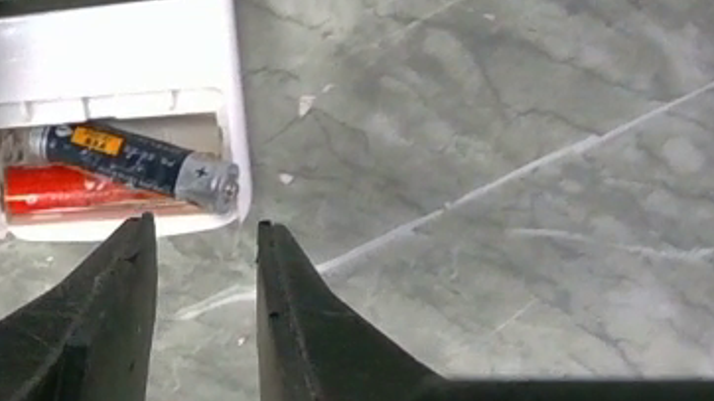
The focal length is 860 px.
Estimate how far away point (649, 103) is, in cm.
17.6
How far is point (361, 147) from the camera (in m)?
0.181
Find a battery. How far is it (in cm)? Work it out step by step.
Pixel: (142, 162)
Endpoints: (10, 132), (237, 188)
Apparent size = √((237 - 10)² + (188 - 132)²) = 234 px
Actual size ≈ 4.7 cm
Depth = focal length × actual size / apparent size = 860 × 4.7 / 234 = 17.3 cm
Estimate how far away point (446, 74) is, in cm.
17.4
